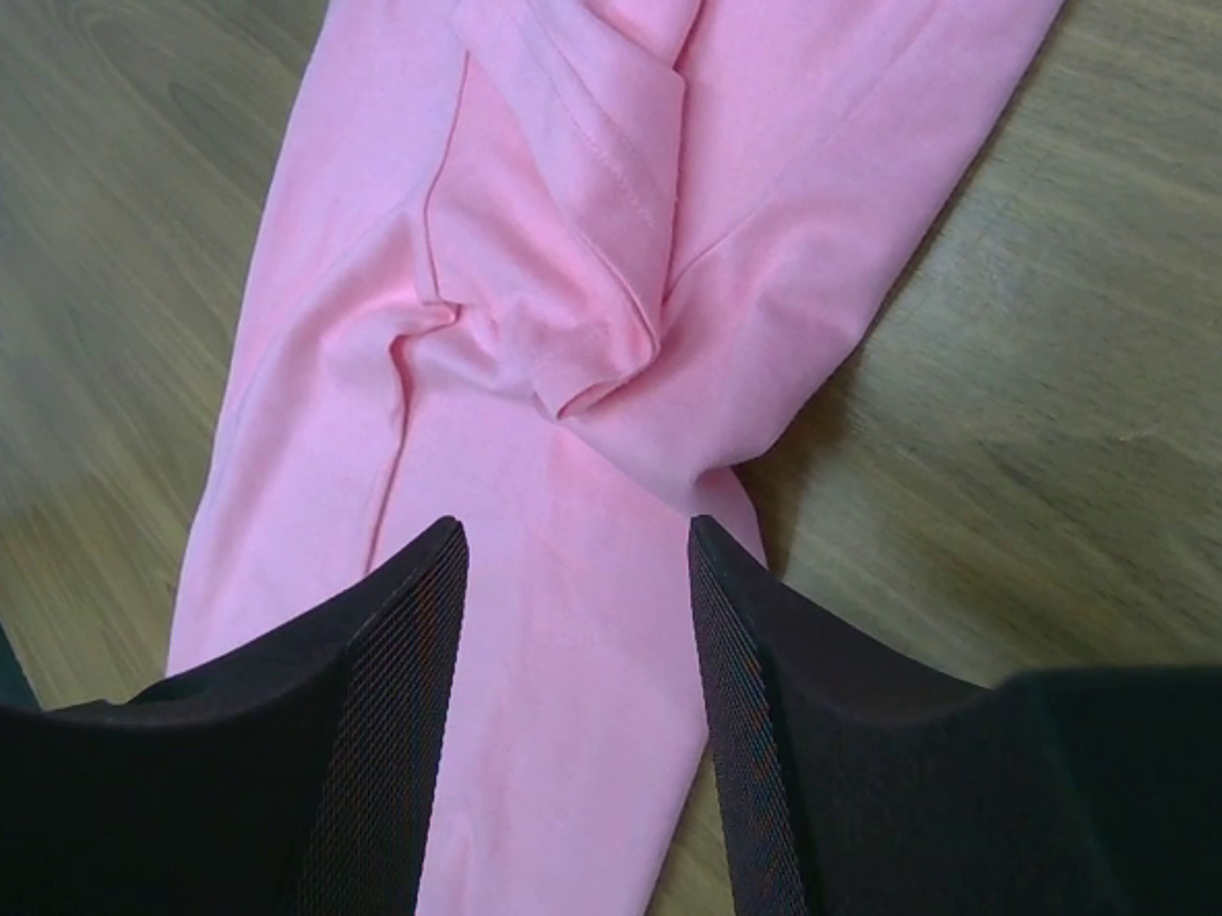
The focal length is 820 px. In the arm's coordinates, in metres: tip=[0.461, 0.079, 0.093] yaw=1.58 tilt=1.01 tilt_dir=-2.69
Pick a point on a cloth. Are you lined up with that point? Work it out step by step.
Cloth: at (611, 180)
Spot straight below the gripper: (738, 504)
Error right in the image ~ -0.029 m
Error up in the image ~ 0.083 m
Image right, in the arm's axes = (cos(yaw), sin(yaw)) = (cos(1.58), sin(1.58)) = (-0.009, 1.000)
Image up, in the arm's axes = (-sin(yaw), cos(yaw)) = (-1.000, -0.009)
Move = error right * image right + error up * image up = -0.029 * (-0.009, 1.000) + 0.083 * (-1.000, -0.009) = (-0.083, -0.030) m
New position = tip + move = (0.461, 0.079) + (-0.083, -0.030) = (0.378, 0.049) m
Distance to move = sqrt((-0.083)**2 + (-0.030)**2) = 0.088 m
Lined up (within 0.02 m)? 0.088 >= 0.02, so no
